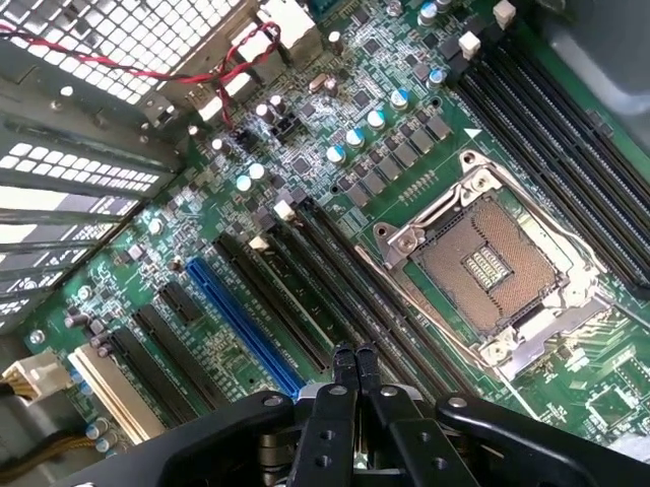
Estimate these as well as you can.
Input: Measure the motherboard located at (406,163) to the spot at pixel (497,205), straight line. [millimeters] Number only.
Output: 49
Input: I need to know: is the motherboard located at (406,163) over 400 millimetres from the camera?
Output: no
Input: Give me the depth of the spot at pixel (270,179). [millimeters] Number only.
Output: 212
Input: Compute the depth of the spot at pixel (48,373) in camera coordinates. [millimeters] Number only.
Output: 218
